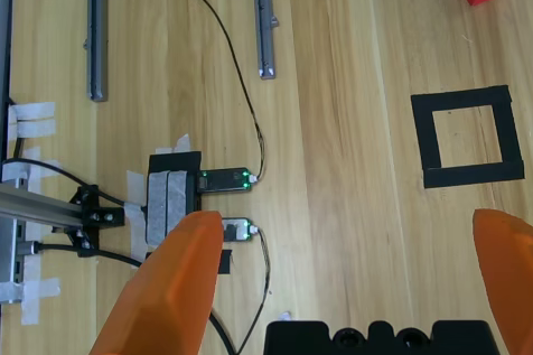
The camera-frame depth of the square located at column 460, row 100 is 0.462m.
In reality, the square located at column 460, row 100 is 0.103m wide.
